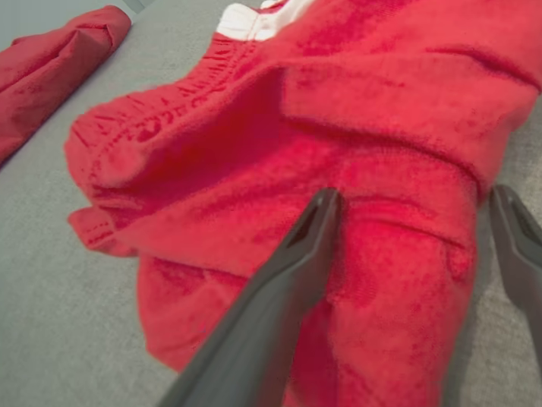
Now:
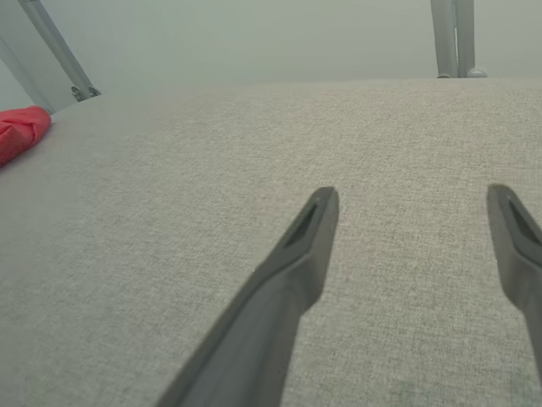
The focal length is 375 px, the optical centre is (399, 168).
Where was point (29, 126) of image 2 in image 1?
[104, 29]
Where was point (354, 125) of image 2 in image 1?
out of view
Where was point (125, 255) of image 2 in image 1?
hidden
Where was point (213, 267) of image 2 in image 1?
hidden
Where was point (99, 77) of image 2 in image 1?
out of view
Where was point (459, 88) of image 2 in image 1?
out of view
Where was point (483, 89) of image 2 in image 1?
out of view
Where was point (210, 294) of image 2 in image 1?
hidden
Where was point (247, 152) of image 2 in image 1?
hidden
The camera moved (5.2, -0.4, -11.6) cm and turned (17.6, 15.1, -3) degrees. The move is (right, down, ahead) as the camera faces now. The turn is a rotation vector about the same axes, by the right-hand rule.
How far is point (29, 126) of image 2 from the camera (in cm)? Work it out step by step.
In image 1: (104, 29)
Lens distortion: too large to triangulate
Estimated depth ≈ 42.3 cm
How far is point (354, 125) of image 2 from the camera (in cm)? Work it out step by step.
In image 1: out of view, so can't triangulate
Estimated depth ≈ 33.1 cm
